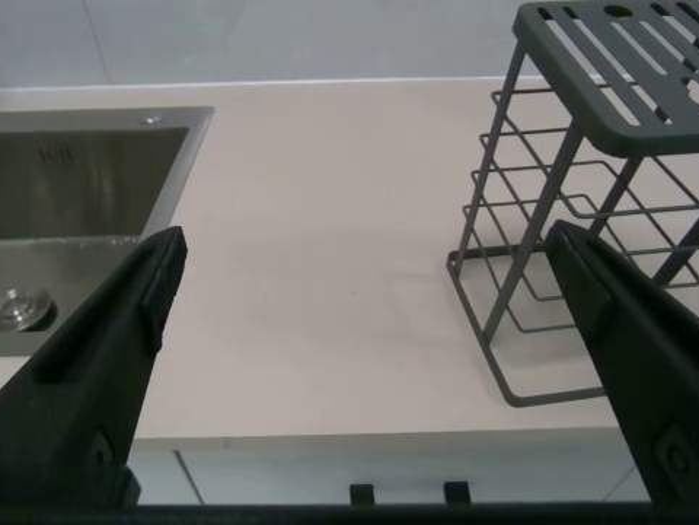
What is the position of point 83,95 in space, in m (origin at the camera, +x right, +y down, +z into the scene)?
(-0.391, -0.245, 0.683)

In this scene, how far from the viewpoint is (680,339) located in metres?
0.087

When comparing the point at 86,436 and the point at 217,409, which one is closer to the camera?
the point at 86,436

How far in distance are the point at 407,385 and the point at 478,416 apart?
0.175 feet

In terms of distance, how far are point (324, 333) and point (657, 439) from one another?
1.003 ft

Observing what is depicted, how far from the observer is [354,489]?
15.76 inches

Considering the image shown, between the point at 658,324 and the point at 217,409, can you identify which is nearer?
the point at 658,324

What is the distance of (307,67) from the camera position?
2.342 ft

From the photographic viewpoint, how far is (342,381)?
35.1cm

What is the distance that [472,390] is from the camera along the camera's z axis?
348 millimetres

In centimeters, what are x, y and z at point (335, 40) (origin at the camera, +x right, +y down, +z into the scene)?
(-2.2, -32.1, 69.0)

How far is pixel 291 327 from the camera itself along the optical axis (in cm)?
38.6

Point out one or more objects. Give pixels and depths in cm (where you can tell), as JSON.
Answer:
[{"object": "sink", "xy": [45, 161], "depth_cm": 61.5}, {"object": "slotted wire rack", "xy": [664, 73]}]

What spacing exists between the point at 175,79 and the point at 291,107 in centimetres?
19.7

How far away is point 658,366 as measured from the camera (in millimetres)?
86

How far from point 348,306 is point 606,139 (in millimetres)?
241

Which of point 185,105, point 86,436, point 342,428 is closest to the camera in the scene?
point 86,436

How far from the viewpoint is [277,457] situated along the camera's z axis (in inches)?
13.72
